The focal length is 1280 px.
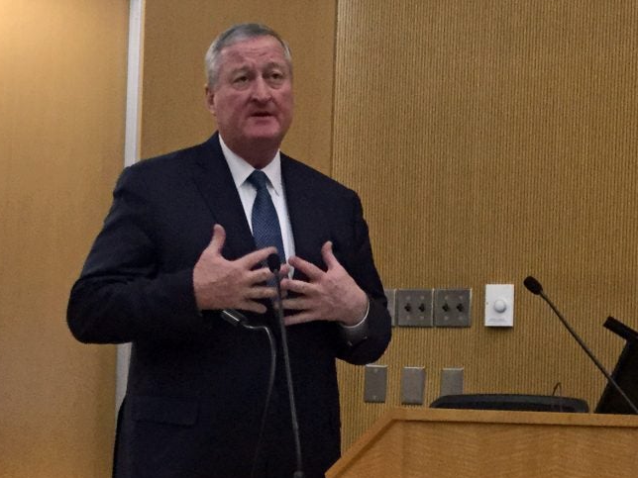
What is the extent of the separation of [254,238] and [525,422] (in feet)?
3.10

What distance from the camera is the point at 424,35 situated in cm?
447

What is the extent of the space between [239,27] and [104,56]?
175cm

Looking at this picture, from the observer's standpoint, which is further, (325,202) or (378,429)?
(325,202)

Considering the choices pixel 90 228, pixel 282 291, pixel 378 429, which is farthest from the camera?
pixel 90 228

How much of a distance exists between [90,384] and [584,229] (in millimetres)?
1763

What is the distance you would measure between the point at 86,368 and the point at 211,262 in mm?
2159

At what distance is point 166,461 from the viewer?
2537 millimetres

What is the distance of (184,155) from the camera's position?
2.85 metres

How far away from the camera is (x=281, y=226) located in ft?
9.25

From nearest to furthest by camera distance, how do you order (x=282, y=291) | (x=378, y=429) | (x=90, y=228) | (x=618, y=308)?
1. (x=378, y=429)
2. (x=282, y=291)
3. (x=618, y=308)
4. (x=90, y=228)

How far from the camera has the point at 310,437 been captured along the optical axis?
2.66 metres

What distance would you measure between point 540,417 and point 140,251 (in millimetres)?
1007

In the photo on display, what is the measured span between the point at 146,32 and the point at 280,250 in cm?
189

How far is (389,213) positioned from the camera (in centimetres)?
449

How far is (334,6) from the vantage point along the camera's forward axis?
15.7 ft

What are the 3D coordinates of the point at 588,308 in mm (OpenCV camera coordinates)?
(813, 209, 3862)

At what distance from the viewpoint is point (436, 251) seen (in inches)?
171

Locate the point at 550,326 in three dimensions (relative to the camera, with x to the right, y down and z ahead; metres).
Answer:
(0.72, 0.27, 3.98)

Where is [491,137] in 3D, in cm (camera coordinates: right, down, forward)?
(57, -34, 422)

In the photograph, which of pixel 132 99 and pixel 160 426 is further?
pixel 132 99

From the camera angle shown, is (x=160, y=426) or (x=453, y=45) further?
(x=453, y=45)

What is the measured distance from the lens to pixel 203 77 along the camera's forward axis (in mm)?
4460
